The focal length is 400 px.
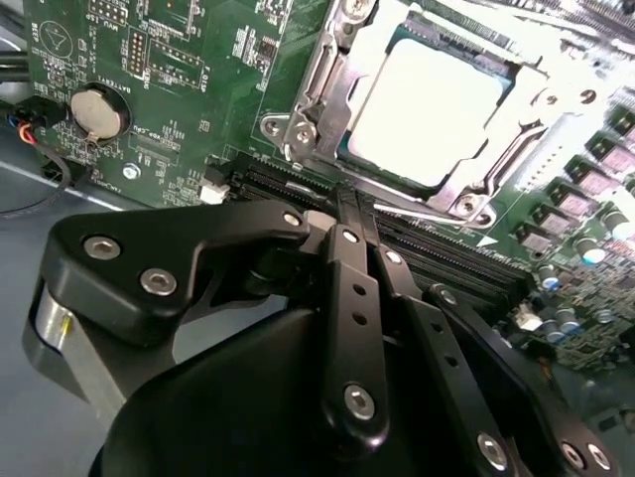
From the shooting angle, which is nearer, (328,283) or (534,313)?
(328,283)

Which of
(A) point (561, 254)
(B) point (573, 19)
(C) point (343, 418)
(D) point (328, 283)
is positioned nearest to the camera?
(C) point (343, 418)

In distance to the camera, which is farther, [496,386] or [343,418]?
[496,386]

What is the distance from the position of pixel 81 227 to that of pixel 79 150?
4.74 inches

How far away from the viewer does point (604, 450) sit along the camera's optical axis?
8.1cm

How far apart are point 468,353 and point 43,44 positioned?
0.180 metres

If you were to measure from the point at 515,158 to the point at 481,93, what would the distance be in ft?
0.096

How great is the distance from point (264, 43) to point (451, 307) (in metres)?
0.105

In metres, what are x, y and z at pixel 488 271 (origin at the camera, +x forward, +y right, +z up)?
(0.178, 0.078, -0.016)

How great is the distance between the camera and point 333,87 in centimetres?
13.3

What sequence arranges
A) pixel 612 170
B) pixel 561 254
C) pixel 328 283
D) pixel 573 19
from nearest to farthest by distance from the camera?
pixel 328 283
pixel 573 19
pixel 612 170
pixel 561 254

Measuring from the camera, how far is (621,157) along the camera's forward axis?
0.437 ft

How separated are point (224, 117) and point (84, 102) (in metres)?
0.054

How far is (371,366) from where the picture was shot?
71mm

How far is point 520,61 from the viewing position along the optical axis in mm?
123

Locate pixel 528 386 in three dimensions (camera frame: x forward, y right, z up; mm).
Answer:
(91, 49, -35)

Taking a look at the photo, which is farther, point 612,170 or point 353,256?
point 612,170

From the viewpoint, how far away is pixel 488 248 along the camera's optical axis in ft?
0.566

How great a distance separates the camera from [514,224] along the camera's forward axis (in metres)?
0.163

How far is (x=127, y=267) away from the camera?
0.071 m

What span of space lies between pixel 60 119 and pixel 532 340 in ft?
0.803

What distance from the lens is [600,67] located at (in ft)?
0.402

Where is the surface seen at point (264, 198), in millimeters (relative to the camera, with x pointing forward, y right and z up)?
(167, -22, 16)
